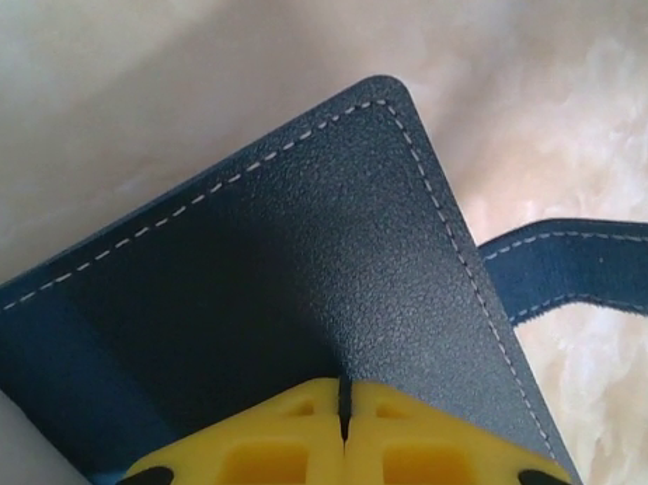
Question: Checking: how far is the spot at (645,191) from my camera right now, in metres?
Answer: 0.182 metres

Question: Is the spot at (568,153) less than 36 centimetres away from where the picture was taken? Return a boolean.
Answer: true

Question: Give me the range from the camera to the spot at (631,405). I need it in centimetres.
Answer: 19.9 centimetres

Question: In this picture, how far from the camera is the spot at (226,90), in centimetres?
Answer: 9.9 centimetres

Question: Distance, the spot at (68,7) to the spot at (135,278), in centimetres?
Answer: 4.3 centimetres

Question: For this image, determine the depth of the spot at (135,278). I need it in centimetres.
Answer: 8.3 centimetres

